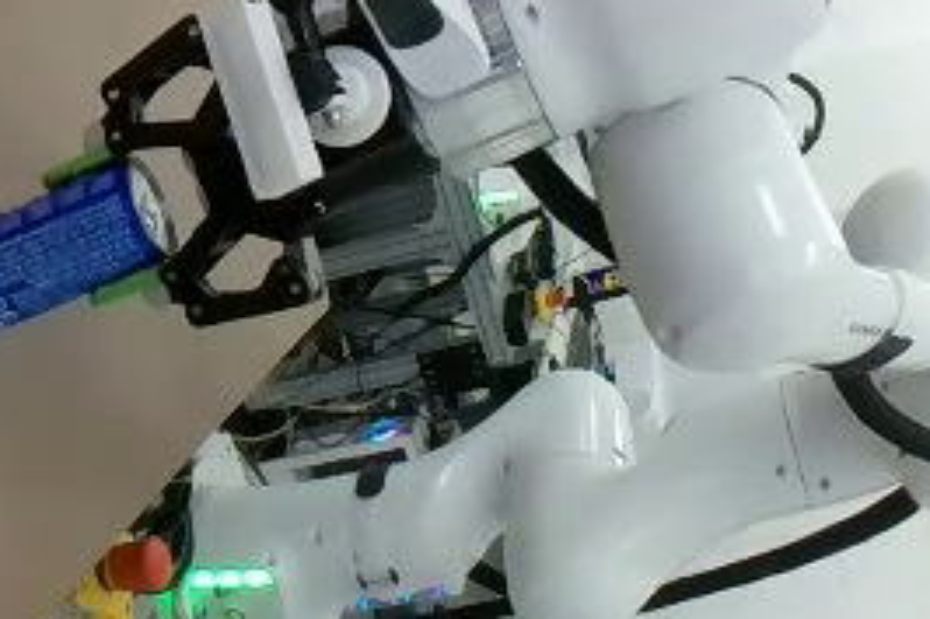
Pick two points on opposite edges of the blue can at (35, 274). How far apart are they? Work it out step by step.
Real span ≈ 5.0 cm
Edges: (7, 211), (51, 310)
Span in the image = √((51 − 7)² + (310 − 211)²) = 108 px
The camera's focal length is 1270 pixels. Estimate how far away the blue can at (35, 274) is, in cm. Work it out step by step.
Depth = focal length × real span ÷ span in the image = 1270 × 5.0 ÷ 108 = 58.8 cm
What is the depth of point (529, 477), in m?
0.969
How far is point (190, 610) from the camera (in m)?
1.059
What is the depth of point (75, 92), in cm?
78.8
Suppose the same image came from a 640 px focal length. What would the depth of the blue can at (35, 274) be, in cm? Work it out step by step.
Depth = focal length × real span ÷ span in the image = 640 × 5.0 ÷ 108 = 29.6 cm
